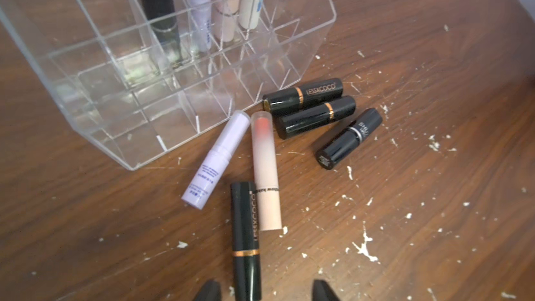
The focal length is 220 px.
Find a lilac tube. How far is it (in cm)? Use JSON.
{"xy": [210, 171], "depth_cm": 16.4}
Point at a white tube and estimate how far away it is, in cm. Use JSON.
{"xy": [264, 150], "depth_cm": 18.1}
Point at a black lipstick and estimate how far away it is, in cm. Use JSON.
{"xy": [345, 142], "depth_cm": 19.9}
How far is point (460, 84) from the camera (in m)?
0.292
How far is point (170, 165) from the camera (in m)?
0.176
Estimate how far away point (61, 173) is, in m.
0.158
